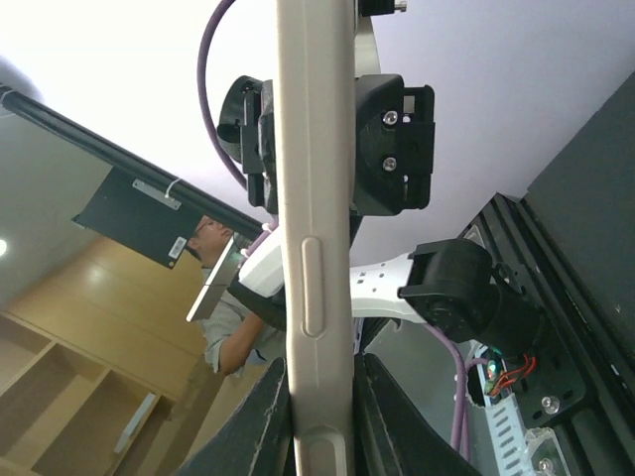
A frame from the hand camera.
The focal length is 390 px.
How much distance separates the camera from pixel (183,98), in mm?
663mm from the camera.
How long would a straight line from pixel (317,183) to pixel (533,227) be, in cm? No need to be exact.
About 55cm apart.
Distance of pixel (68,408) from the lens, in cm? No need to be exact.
Somewhere near 268cm.
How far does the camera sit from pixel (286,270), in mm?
Looks like 66mm.
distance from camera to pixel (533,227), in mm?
I'd estimate 522mm.
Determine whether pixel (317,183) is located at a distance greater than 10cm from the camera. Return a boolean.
False
